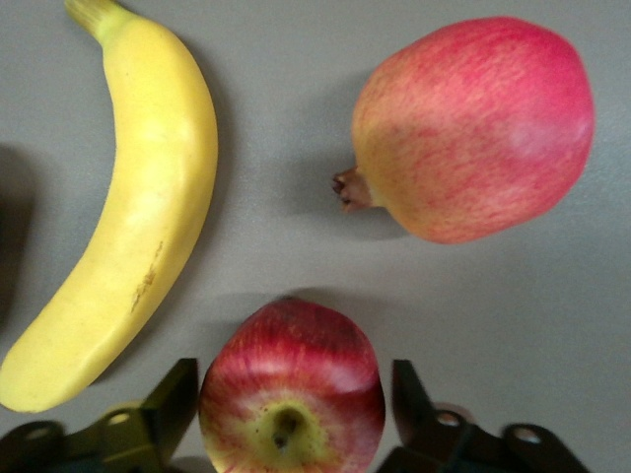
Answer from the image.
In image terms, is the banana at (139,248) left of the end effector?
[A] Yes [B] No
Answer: A
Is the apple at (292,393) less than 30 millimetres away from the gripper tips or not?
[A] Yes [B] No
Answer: B
